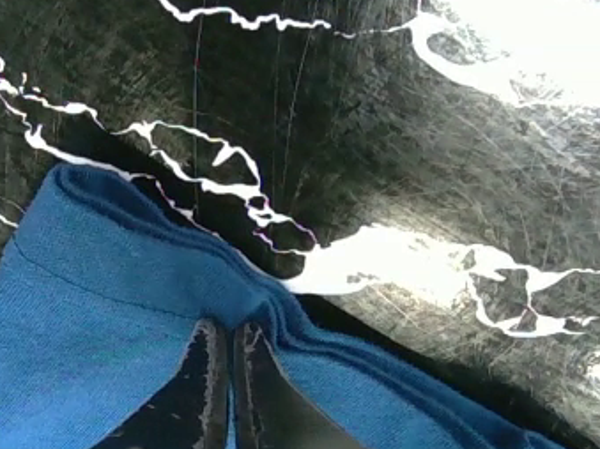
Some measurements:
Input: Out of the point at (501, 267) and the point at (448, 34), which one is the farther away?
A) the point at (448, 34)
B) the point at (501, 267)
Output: B
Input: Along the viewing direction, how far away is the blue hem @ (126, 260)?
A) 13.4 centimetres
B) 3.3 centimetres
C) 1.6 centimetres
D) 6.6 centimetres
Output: A
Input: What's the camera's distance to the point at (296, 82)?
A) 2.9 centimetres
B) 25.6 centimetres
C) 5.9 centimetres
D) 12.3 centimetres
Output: D
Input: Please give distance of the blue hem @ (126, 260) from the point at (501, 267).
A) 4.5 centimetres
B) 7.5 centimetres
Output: B
